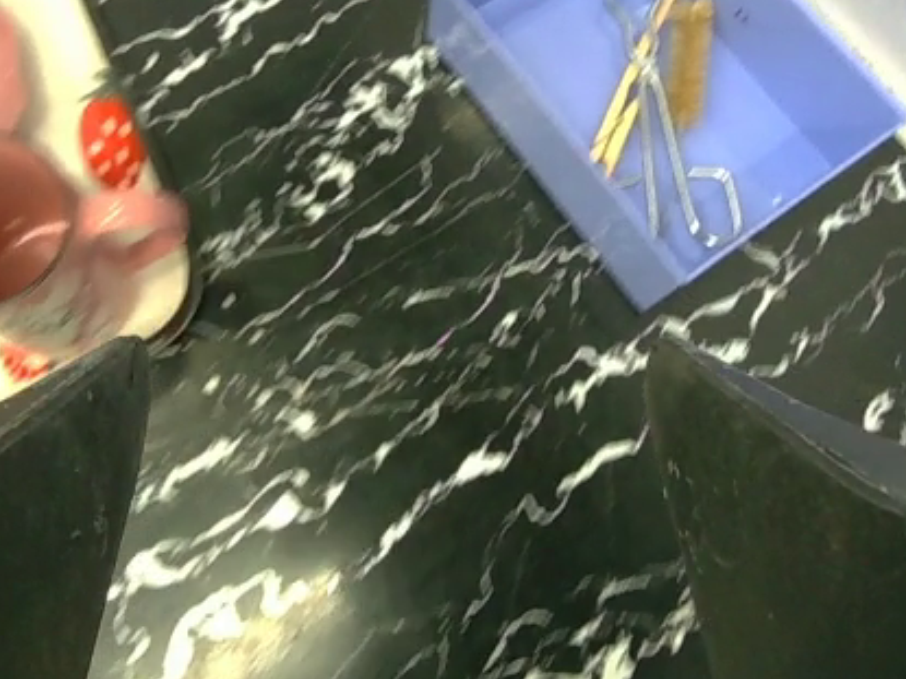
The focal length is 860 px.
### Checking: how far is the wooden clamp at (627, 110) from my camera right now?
approx. 528 millimetres

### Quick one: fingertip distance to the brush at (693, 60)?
approx. 447 millimetres

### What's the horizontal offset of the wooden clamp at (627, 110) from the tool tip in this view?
right 140 millimetres

